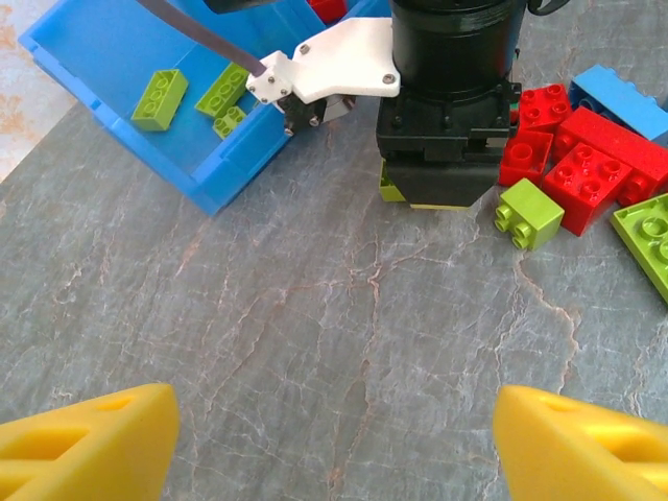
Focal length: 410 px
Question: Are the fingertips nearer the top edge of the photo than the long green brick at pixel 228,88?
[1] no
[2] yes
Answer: 1

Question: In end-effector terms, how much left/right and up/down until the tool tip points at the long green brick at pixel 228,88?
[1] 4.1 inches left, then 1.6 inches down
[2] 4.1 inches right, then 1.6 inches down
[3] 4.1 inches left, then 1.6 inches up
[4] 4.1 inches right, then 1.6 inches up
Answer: 3

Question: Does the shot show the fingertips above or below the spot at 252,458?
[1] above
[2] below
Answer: 1

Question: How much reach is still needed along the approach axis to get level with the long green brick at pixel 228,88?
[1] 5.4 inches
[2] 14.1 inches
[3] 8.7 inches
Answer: 2

